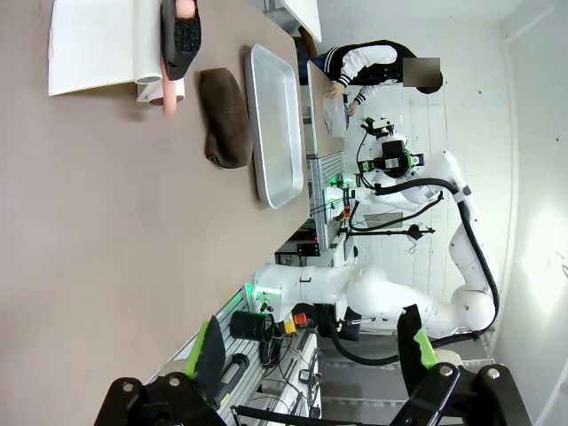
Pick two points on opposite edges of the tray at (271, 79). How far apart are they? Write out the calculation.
Real size ≈ 36.8 cm
Edges: (267, 49), (283, 204)
Apparent size = √((283 − 267)² + (204 − 49)²) = 156 px
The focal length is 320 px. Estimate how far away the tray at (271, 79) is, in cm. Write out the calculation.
Distance from the camera = focal length × real size ÷ apparent size = 320 × 36.8 ÷ 156 = 75.5 cm
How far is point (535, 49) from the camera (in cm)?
195.6
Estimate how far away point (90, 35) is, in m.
0.23
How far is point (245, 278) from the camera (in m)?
0.62
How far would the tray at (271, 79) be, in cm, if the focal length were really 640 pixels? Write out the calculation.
Distance from the camera = focal length × real size ÷ apparent size = 640 × 36.8 ÷ 156 = 151.0 cm
